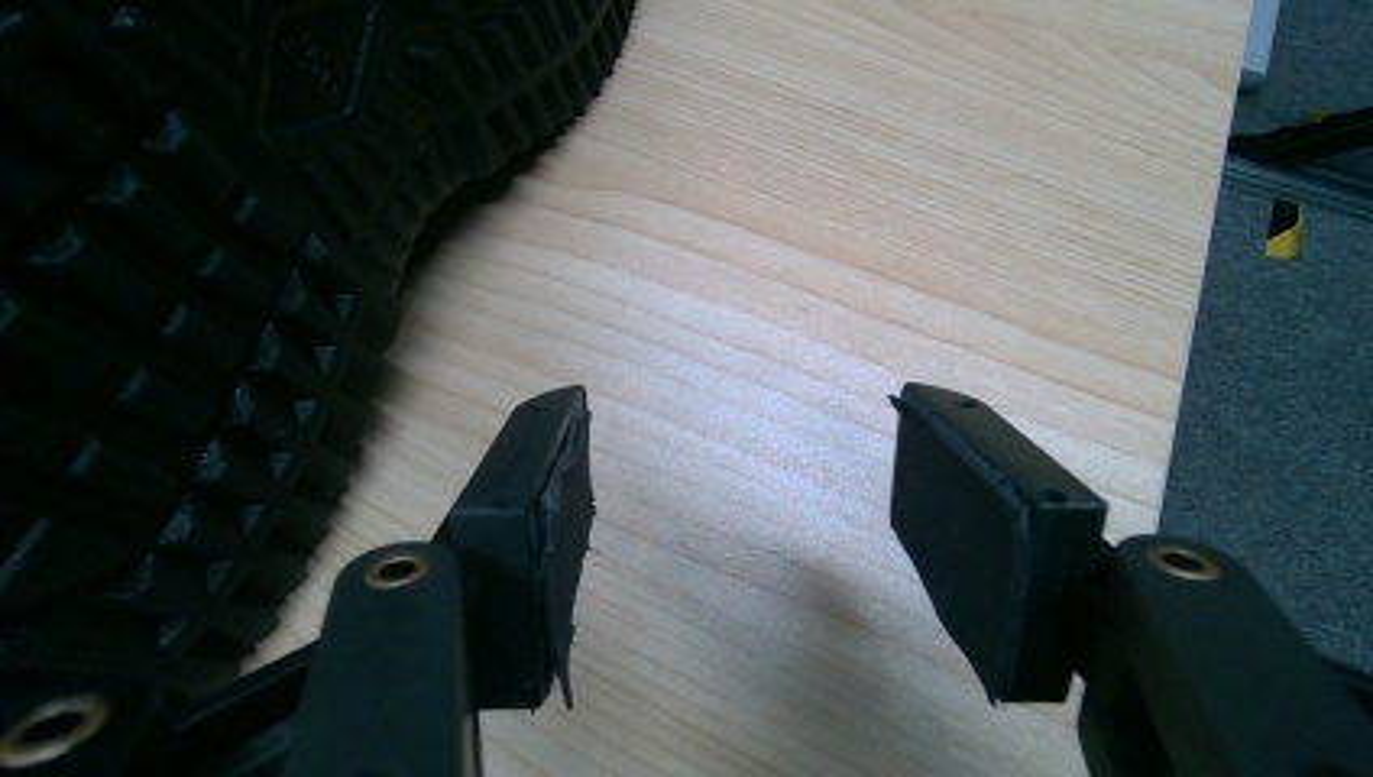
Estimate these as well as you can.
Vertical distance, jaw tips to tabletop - 0.024 meters
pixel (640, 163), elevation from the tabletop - 0.000 meters
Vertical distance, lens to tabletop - 0.125 meters
